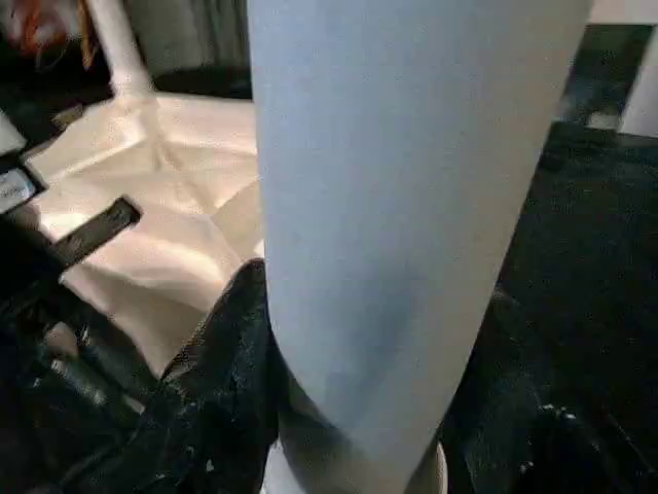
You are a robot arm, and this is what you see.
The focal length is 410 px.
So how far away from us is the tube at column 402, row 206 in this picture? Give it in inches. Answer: 2.0 inches
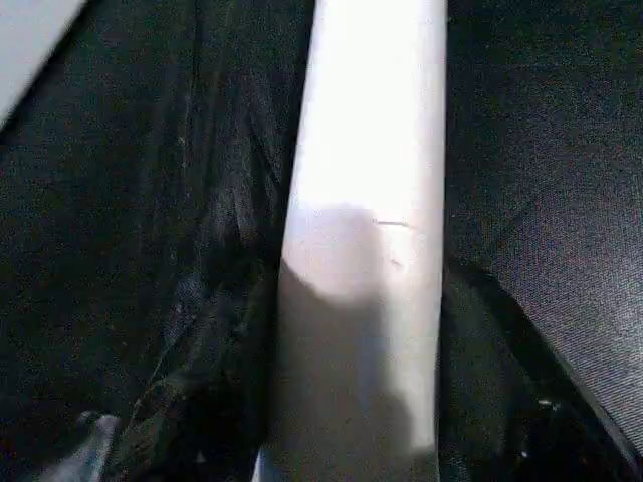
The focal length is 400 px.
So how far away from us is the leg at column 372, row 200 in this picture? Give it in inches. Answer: 3.6 inches
